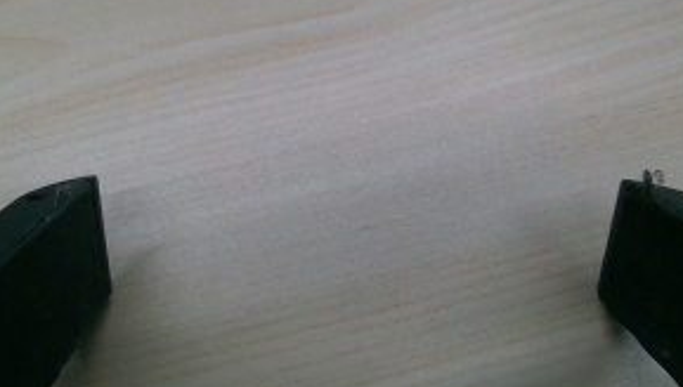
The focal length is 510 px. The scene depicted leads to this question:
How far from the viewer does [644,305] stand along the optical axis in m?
0.082

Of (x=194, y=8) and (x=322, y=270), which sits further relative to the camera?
(x=194, y=8)

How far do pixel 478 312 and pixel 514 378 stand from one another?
0.041 feet

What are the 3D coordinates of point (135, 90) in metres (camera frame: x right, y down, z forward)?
(-0.048, -0.024, 0.116)

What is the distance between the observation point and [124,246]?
101mm

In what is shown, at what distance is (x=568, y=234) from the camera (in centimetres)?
10.7

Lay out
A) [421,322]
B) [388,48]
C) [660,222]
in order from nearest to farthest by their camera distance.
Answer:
[660,222] < [421,322] < [388,48]

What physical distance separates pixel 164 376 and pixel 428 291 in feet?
0.169

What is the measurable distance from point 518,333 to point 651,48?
3.15 inches

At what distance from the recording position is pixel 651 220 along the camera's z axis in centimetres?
7.9

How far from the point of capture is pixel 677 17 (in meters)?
0.132

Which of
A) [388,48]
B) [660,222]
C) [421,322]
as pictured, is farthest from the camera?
[388,48]

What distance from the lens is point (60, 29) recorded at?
0.122 m

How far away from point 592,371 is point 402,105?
0.211ft

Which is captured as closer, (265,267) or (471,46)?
(265,267)

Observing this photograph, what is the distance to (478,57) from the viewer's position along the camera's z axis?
12.4 cm

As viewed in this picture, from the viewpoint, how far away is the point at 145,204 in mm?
105

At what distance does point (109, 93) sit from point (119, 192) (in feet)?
0.086

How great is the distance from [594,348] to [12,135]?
0.418 ft

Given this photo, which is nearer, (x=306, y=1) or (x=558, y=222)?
(x=558, y=222)

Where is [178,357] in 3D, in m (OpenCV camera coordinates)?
(-0.030, 0.030, 0.093)

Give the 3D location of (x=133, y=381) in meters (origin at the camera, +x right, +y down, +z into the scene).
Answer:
(-0.038, 0.034, 0.091)

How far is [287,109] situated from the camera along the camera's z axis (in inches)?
4.56
